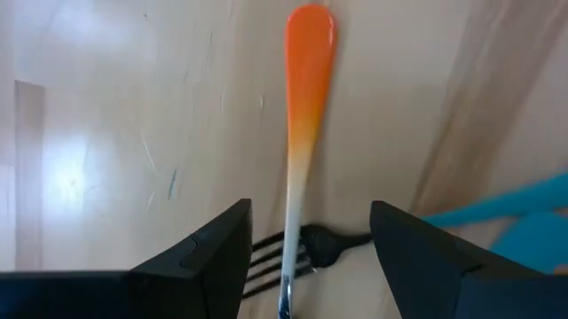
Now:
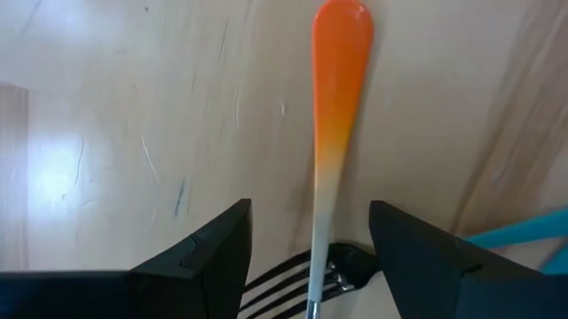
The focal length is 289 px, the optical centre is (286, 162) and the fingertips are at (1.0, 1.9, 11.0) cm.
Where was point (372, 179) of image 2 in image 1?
[340, 169]
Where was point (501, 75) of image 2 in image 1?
[449, 73]
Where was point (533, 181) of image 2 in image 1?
[482, 167]
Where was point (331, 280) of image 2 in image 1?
[304, 257]
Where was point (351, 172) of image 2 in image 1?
[321, 161]
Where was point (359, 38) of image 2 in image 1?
[325, 41]
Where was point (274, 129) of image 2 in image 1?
[254, 121]
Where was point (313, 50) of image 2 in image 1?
[286, 50]
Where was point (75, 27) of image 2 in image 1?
[86, 32]
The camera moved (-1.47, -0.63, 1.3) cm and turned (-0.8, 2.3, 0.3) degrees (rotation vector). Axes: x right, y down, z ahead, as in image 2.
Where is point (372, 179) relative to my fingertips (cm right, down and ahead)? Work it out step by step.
Match in image 1: (340, 169)
Lens distortion: small
Without the rotation = (340, 169) rotated by (0.8, -2.3, -0.3) degrees = (328, 165)
Disparity in x = 328 - 372 = -44 px
Pixels from centre = 328 - 286 = 42 px
Depth = (focal length * move right - pixels from centre * move ahead) / disparity = (289 * (-1.47) - 42 * 1.3) / (-44) = (-424.83 - 54.6) / (-44) = -479.43 / (-44) = 10.9 cm
Right of the camera = (x - centre x) * depth / focal length = (372 - 286) * 10.9 / 289 = 3.2 cm
Down from the camera = (y - centre y) * depth / focal length = (179 - 162) * 10.9 / 289 = 0.6 cm
Offset = (right, down, depth) - fingertips = (3.2, 0.6, 10.9) - (1.0, 1.9, 11.0) = (2.2, -1.3, -0.1) cm
If I closed now, would that point be between the fingertips? maybe
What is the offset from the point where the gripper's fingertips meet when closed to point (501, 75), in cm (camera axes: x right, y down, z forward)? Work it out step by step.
Match in image 1: (449, 73)
Lens distortion: small
Without the rotation = (449, 73) rotated by (0.8, -2.3, -0.3) degrees = (434, 70)
Disparity in x = 434 - 501 = -67 px
Pixels from centre = 434 - 286 = 148 px
Depth = (focal length * move right - pixels from centre * move ahead) / disparity = (289 * (-1.47) - 148 * 1.3) / (-67) = (-424.83 - 192.4) / (-67) = -617.23 / (-67) = 9.2 cm
Right of the camera: about 7.0 cm
Down from the camera: about -2.8 cm
Offset = (right, down, depth) - fingertips = (7.0, -2.8, 9.2) - (1.0, 1.9, 11.0) = (6.0, -4.7, -1.8) cm
If I closed now, would that point be between the fingertips? no
